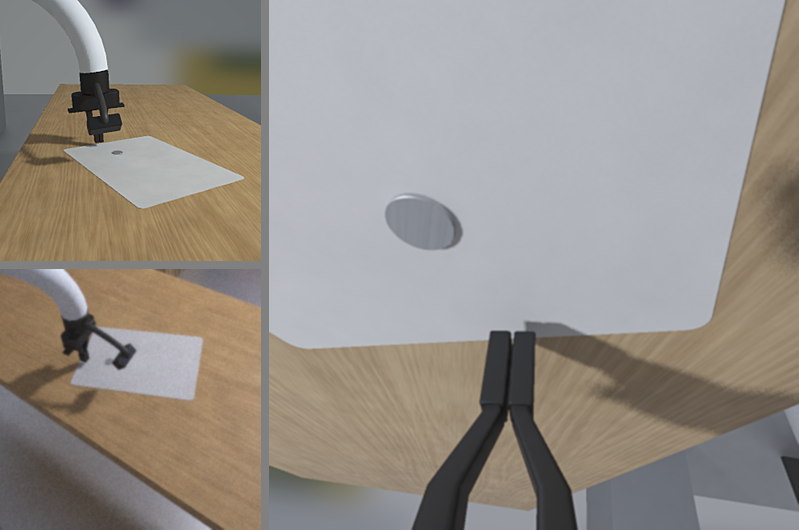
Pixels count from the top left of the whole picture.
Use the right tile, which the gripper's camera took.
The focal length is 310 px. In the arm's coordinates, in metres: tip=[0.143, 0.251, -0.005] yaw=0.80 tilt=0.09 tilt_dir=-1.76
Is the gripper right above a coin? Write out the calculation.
Coin: pixel (419, 221)
Spot straight below the gripper: (517, 320)
Offset right in the image ≈ -0.027 m
Offset up in the image ≈ 0.055 m
Image right, in the arm's axes = (cos(yaw), sin(yaw)) = (cos(0.80), sin(0.80)) = (0.697, 0.717)
Image up, in the arm's axes = (-sin(yaw), cos(yaw)) = (-0.717, 0.697)
Move = offset right × image right + offset up × image up = -0.027 × (0.697, 0.717) + 0.055 × (-0.717, 0.697) = (-0.058, 0.019) m
New position = tip + move = (0.143, 0.251) + (-0.058, 0.019) = (0.085, 0.270) m
Length of the move = √((-0.058)² + 0.019²) = 0.061 m
Lined up (within 0.02 m)? 0.061 ≥ 0.02, so no
